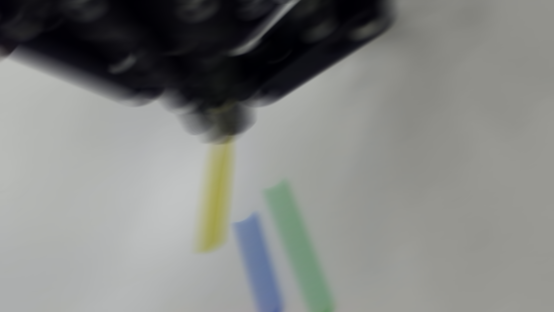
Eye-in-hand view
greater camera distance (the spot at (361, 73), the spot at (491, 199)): the spot at (361, 73)
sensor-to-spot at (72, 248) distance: 383 mm
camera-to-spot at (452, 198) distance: 278 mm
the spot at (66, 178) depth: 433 mm
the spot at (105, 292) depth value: 346 mm
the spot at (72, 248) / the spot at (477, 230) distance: 463 mm
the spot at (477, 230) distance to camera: 263 mm
